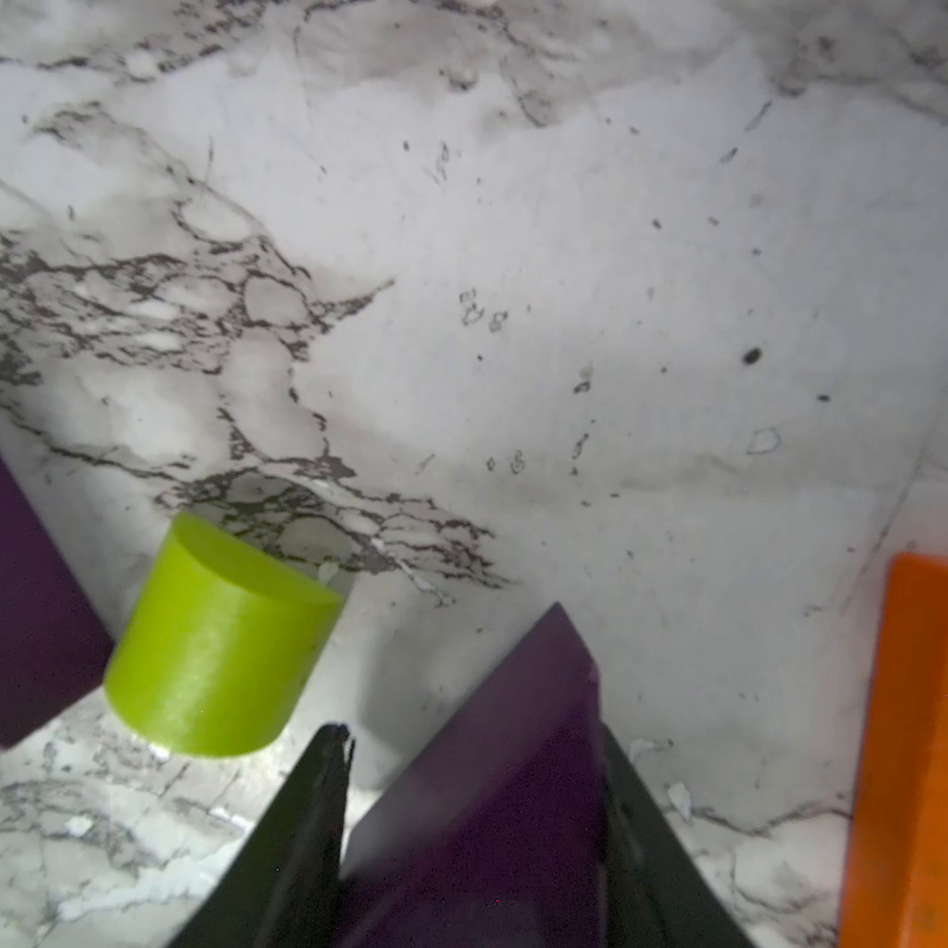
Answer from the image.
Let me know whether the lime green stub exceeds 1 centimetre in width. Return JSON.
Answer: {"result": true}
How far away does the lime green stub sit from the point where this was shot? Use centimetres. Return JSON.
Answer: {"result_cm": 8.9}
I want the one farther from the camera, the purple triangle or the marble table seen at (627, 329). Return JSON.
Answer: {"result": "marble table"}
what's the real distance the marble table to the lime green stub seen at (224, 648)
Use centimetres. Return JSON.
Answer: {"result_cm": 8.9}
